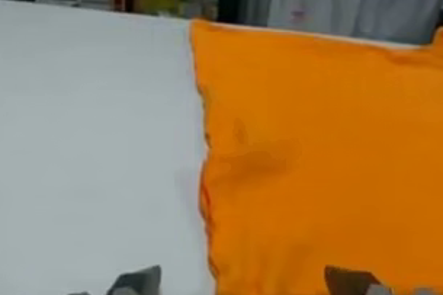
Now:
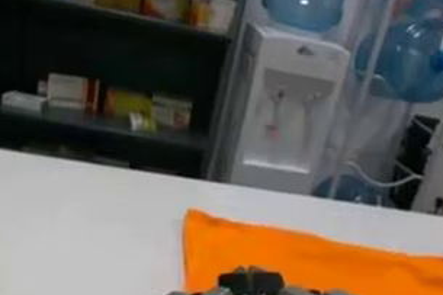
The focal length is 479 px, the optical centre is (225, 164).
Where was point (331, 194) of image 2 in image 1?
hidden
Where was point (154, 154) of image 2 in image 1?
hidden
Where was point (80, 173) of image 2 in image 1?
[111, 19]
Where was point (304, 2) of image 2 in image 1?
out of view
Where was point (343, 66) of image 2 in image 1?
out of view
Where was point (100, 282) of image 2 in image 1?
[134, 83]
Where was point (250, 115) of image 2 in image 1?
[276, 1]
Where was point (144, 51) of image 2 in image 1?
out of view
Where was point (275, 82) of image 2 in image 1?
out of view
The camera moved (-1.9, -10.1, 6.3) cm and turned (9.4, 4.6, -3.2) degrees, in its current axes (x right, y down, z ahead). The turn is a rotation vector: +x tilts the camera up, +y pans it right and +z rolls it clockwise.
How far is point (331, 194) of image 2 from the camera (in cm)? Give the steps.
In image 1: hidden, so can't triangulate
Depth by eye ≈ 185.9 cm
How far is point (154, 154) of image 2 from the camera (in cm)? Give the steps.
In image 1: hidden, so can't triangulate
Depth by eye ≈ 189.7 cm
